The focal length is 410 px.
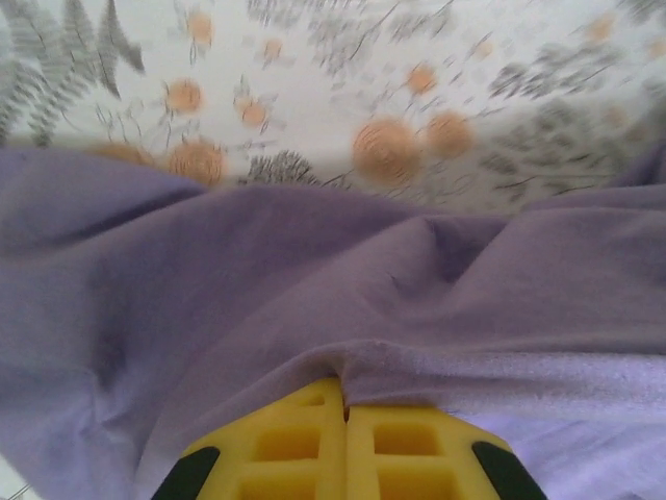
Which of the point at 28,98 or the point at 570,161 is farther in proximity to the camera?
the point at 570,161

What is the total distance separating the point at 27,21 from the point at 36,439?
8.13 inches

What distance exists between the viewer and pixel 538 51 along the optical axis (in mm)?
263

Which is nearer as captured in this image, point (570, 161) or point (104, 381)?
point (104, 381)

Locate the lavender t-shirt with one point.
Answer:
(312, 281)

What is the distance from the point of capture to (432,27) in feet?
0.827

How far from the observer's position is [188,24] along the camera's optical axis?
0.226 metres

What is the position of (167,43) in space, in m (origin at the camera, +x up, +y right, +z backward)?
(0.115, -0.094, -0.222)

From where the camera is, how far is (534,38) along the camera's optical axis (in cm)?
26.4

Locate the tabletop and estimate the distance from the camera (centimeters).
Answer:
(312,94), 23.2 centimeters

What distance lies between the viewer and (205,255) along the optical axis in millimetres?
184

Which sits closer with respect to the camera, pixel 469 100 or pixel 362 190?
pixel 362 190

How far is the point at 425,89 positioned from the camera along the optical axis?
0.803 ft

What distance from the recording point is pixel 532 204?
242 mm

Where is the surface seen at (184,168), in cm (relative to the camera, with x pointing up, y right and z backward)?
(4.4, -8.0, -21.4)

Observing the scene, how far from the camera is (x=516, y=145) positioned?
0.819ft

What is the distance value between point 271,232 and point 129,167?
7.3 cm
